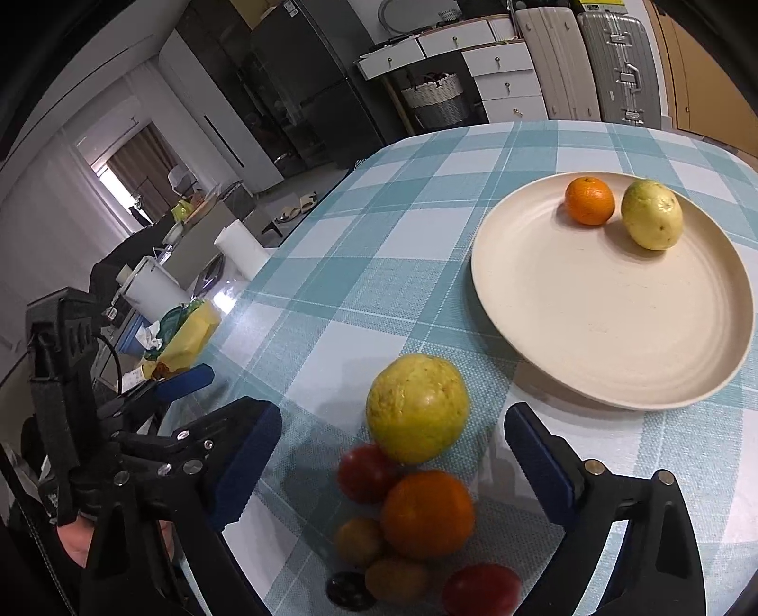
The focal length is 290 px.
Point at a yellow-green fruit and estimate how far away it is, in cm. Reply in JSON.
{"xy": [417, 403], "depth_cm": 11.2}
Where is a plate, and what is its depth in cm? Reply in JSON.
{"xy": [625, 323], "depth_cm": 12.5}
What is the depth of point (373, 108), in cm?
148.1
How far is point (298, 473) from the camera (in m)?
0.164
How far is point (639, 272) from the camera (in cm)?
13.4
